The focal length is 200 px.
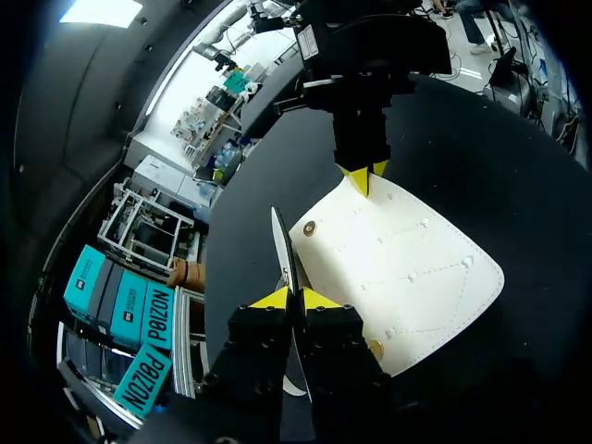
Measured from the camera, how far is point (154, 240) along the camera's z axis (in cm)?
255.7

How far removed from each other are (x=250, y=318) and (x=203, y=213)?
3512 mm

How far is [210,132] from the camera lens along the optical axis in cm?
421.5

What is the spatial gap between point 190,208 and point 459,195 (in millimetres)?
4084

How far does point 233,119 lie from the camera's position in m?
3.94

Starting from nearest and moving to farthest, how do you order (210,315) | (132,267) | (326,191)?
(326,191) < (210,315) < (132,267)

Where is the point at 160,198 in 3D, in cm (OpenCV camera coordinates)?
(-280.1, -43.2, 333.9)

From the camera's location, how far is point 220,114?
12.627 ft

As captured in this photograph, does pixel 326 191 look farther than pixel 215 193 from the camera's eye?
No

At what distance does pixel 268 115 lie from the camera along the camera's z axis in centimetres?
88.5

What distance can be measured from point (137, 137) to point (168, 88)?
1487 mm

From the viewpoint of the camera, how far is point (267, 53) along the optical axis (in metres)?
3.05

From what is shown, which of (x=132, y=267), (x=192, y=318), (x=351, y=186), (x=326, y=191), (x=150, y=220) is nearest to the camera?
(x=351, y=186)

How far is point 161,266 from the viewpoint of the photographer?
2.17 meters

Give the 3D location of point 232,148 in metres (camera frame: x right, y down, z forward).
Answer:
(-1.276, -1.430, 3.632)

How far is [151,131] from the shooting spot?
12.533ft

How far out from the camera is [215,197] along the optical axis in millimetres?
4068

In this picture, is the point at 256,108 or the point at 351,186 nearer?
the point at 351,186

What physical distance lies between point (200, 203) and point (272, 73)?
313.0 centimetres

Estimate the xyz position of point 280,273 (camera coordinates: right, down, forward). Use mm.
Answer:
(-22, 79, 280)

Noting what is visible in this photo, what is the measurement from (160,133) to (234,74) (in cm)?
256.3

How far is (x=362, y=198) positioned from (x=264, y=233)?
22.1 centimetres

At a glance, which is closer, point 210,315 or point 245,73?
point 210,315
